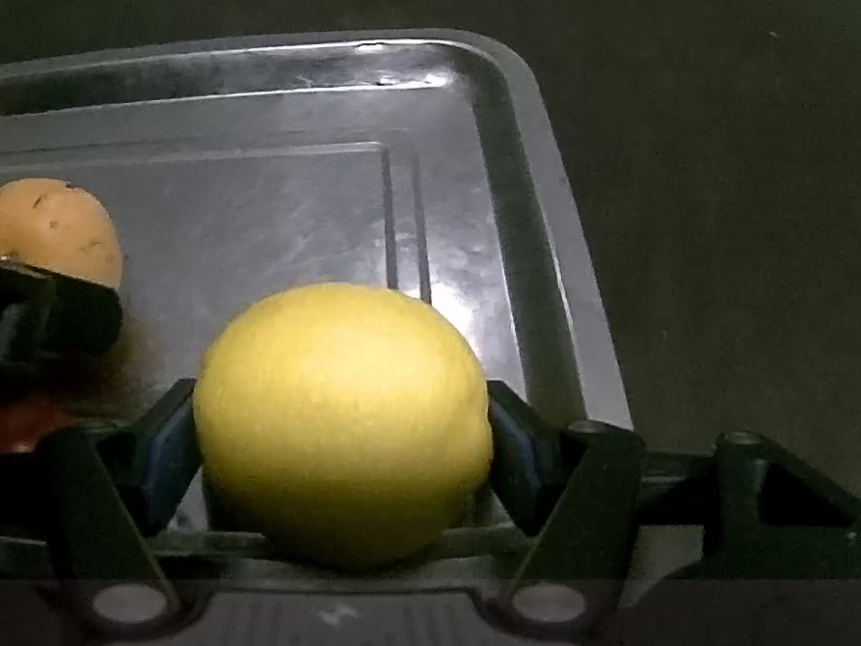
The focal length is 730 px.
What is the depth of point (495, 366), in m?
0.17
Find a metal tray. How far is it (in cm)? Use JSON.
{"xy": [250, 169], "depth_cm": 22.3}
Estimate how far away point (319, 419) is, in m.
0.11
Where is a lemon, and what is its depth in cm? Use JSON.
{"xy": [341, 404], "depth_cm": 10.7}
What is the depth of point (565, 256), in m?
0.18
